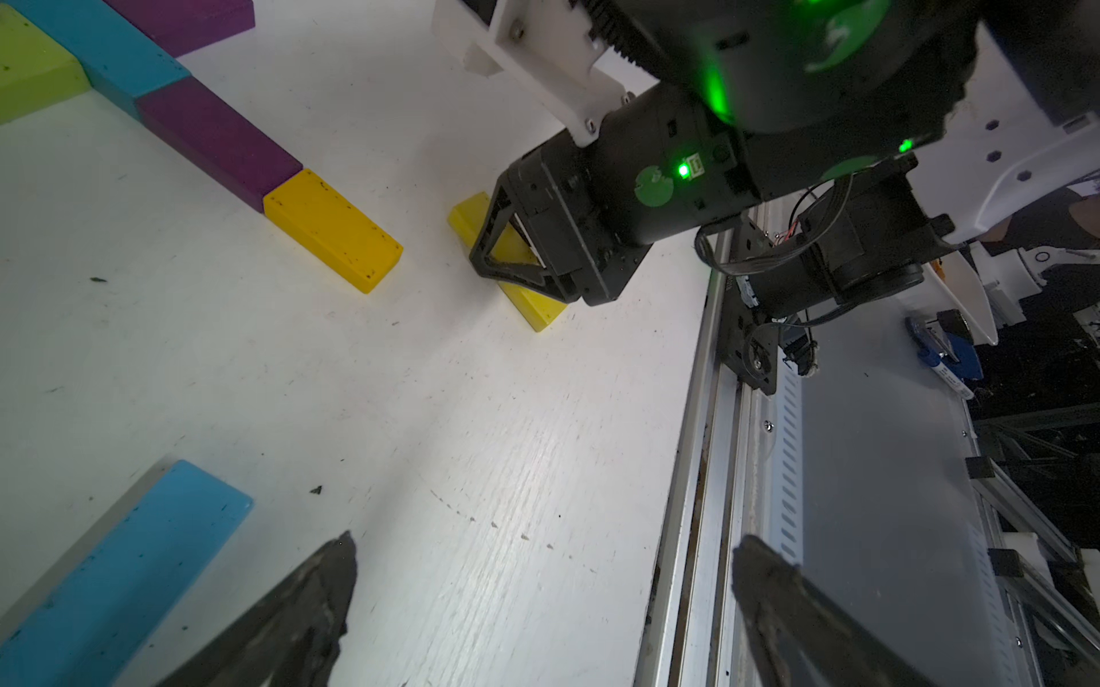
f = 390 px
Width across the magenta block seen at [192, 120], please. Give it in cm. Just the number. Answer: 3.1
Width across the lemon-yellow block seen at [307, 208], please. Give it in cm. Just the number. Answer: 3.1
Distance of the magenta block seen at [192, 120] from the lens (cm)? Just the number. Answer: 17.8
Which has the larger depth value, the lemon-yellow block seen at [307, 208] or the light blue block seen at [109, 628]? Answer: lemon-yellow block
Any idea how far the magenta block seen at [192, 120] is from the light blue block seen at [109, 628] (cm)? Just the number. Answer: 18.9
